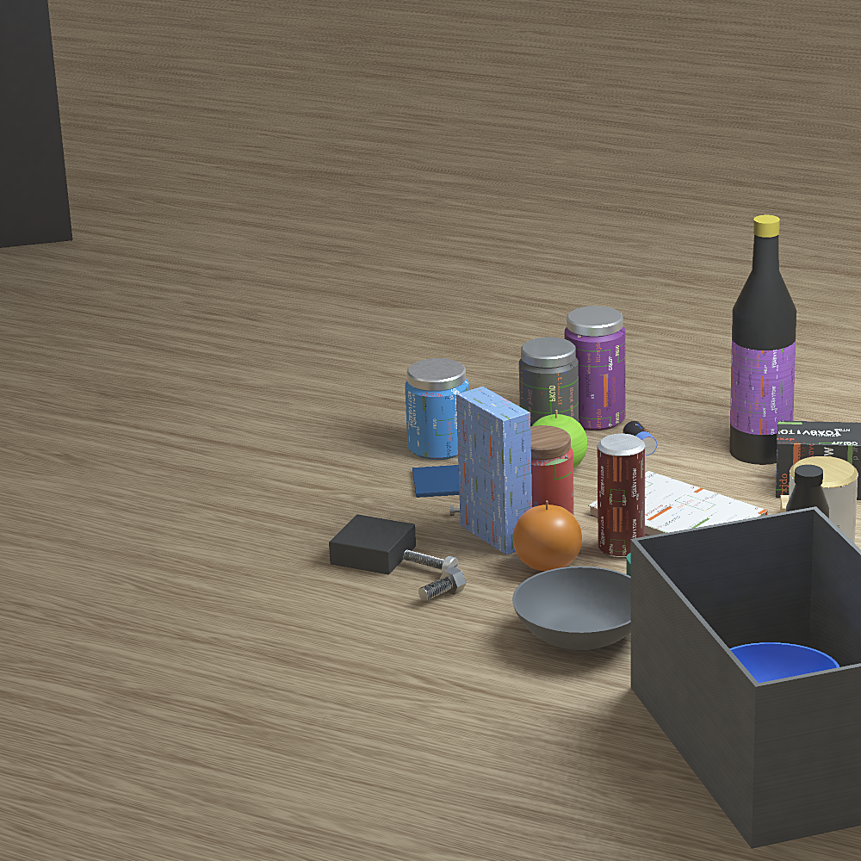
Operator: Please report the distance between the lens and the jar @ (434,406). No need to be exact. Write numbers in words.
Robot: Two hundred eighty-seven centimetres.
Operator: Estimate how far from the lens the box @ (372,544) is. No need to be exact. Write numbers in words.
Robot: Two hundred sixty-five centimetres.
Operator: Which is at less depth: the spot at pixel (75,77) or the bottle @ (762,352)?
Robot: The bottle @ (762,352).
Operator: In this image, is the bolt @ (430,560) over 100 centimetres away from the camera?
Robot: Yep.
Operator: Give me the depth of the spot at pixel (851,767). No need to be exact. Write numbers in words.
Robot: Two hundred fourteen centimetres.
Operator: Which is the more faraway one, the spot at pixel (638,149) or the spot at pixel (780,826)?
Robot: The spot at pixel (638,149).
